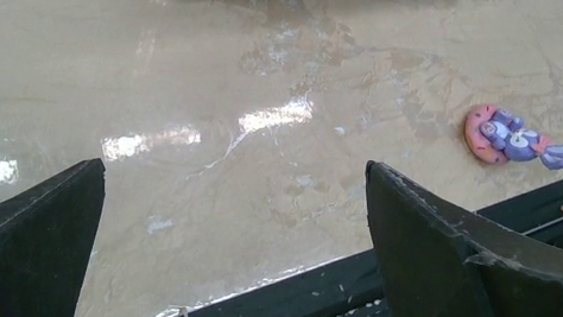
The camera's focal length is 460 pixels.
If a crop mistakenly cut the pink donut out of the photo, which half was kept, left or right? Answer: left
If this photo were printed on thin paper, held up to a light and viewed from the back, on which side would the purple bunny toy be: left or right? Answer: left
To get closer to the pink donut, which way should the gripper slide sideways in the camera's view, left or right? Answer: right
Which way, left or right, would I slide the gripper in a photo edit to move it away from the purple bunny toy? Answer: left
